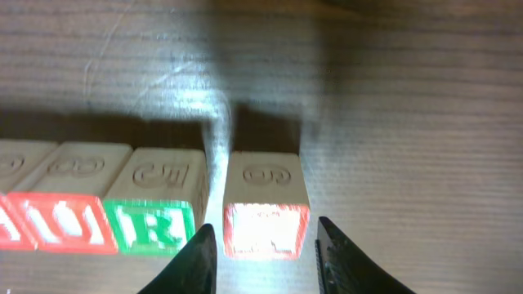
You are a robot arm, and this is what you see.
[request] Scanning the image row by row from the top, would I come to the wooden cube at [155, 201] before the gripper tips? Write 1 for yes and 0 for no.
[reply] 1.
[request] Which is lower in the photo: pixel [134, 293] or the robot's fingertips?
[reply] Pixel [134, 293].
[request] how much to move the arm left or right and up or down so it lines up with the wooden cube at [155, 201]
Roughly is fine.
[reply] Left: 0.03 m / up: 0.02 m.
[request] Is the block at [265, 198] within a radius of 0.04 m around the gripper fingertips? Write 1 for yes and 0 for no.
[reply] 1
